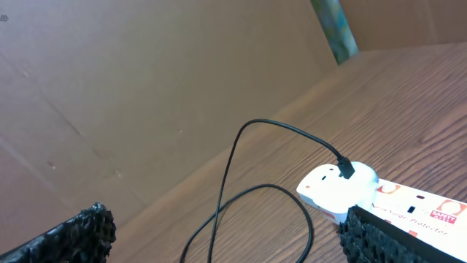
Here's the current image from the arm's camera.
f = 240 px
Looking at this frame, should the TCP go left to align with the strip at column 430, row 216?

no

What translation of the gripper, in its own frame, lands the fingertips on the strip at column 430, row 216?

18.0 centimetres to the right / 8.8 centimetres down / 9.0 centimetres forward

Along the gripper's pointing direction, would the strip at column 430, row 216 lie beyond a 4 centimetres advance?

yes

